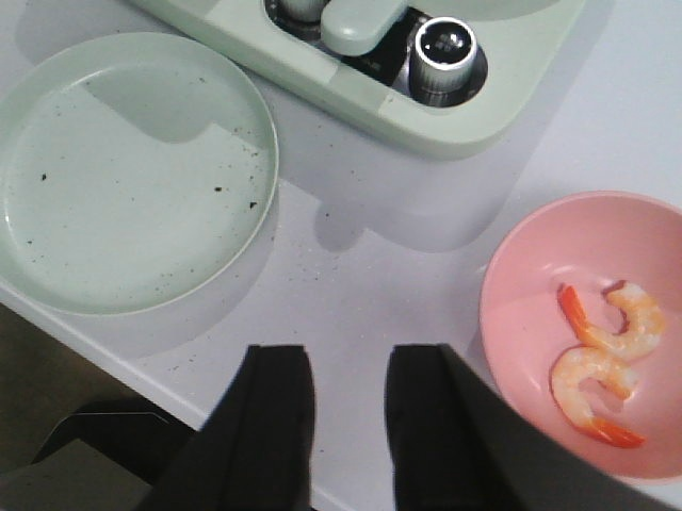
Question: Give the depth of the spot at pixel column 478, row 467 relative to the camera. Round it. Tell me briefly.
Answer: About 7 cm from the camera.

Question: please estimate depth for the spot at pixel column 157, row 307
Round it. Tell me briefly.
Answer: 29 cm from the camera.

Question: Depth to the spot at pixel column 280, row 411, please. Round it. Tell me briefly.
Answer: 9 cm.

Question: Tell me the distance from the viewpoint to the spot at pixel column 205, row 254. Round it. Tell me briefly.
Answer: Around 31 cm.

Question: Is the spot at pixel column 550, row 489 nearer than 15 cm to the camera or not?
Answer: yes

Question: How far is the spot at pixel column 421, row 70 from where the picture was taken? Round it. Tell me briefly.
Answer: Somewhere near 27 cm.

Question: Work out how far the spot at pixel column 16, row 352 is from the camera's viewpoint. Round it. Tell me briefly.
Answer: 110 cm, roughly.

Question: What's the straight distance from the spot at pixel column 421, row 70 over to the spot at pixel column 478, row 467? Round it. Tell me briefly.
Answer: Straight line: 23 cm.

